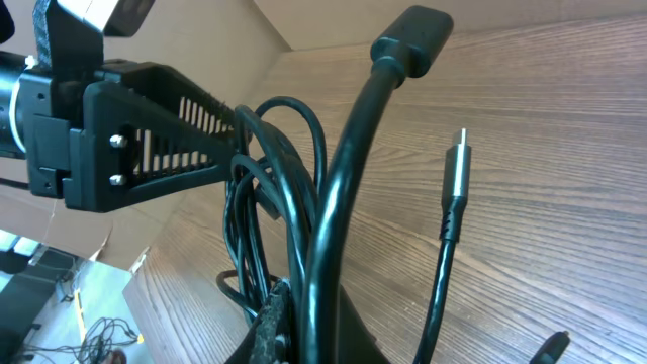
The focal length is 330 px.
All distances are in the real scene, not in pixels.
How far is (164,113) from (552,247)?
0.39 meters

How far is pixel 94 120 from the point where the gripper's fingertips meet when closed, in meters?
0.14

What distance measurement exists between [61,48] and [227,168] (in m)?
0.10

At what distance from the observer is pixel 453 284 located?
389 millimetres

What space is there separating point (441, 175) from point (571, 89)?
0.641 feet

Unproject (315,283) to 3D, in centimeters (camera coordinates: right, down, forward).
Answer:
(-0.1, 2.1, 6.6)

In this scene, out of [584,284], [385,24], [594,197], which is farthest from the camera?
[385,24]

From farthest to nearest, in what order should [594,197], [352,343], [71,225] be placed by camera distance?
[71,225], [594,197], [352,343]

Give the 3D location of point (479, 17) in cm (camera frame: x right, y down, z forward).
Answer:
(26.9, -27.5, 54.9)

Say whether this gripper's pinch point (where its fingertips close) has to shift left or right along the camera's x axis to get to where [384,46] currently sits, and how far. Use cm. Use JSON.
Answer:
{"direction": "right", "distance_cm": 1.9}

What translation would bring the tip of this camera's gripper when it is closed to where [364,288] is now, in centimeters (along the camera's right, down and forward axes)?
(6.1, 11.5, 36.0)

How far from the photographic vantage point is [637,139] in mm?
353

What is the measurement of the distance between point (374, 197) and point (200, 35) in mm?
653

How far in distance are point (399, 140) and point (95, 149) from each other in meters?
0.47

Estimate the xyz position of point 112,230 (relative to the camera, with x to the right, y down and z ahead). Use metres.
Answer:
(-0.519, 0.124, 0.812)

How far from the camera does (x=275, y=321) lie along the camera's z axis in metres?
0.07

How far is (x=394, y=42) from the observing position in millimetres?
95

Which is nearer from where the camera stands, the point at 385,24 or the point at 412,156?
the point at 412,156

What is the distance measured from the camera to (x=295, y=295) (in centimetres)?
8.0

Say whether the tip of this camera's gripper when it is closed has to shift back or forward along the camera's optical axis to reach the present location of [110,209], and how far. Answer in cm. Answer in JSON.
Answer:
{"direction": "forward", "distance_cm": 7.7}

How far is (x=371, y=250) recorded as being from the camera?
0.48 meters

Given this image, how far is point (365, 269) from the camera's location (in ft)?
1.54

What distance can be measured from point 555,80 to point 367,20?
0.39m

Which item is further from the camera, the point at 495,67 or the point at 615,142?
the point at 495,67

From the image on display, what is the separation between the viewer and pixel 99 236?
0.79 m

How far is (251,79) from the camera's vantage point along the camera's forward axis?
3.194 feet
